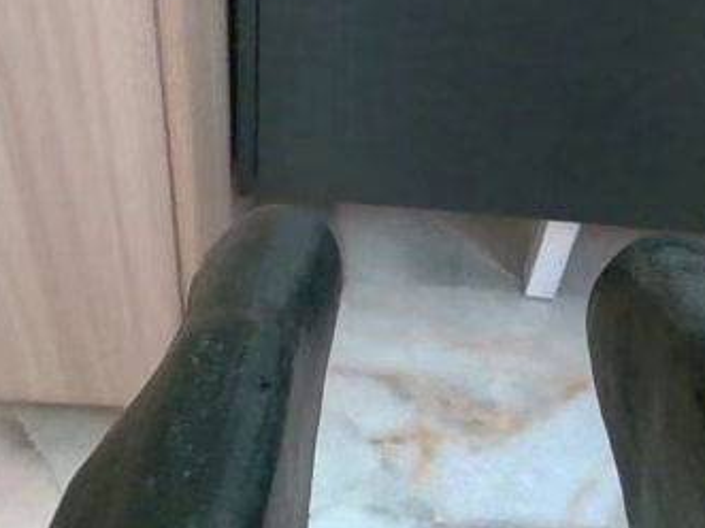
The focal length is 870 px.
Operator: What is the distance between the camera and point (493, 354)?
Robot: 102.5 cm, roughly.
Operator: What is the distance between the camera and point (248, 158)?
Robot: 81.3 cm, roughly.
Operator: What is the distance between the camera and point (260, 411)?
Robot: 6.6 cm, roughly.
